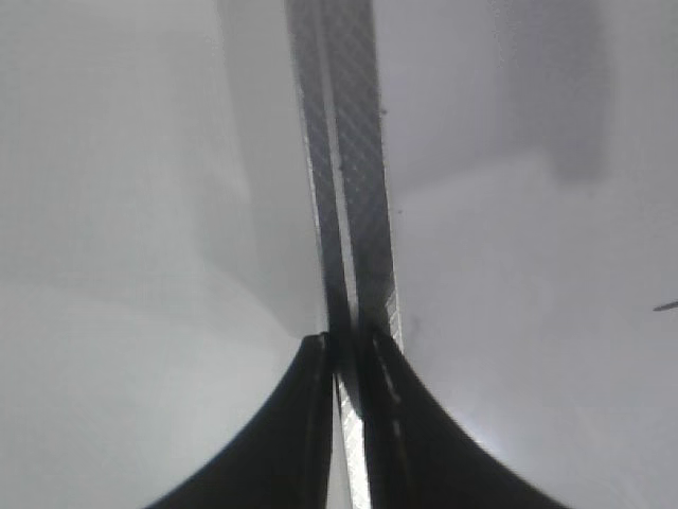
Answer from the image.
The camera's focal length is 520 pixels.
Prompt: Guess how far the spot at x=539, y=144 is from the lens.
Response: 143 mm or so.

Prompt: What's the distance to the spot at x=448, y=71 from the camera position?
Response: I'd estimate 135 mm.

Prompt: What depth does the camera see the spot at x=188, y=396 at?
Response: That's 162 mm.

